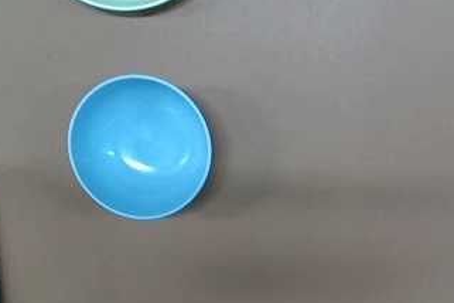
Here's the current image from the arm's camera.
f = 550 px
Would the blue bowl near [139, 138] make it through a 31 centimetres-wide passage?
yes
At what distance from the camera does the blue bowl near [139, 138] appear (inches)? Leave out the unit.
21.8
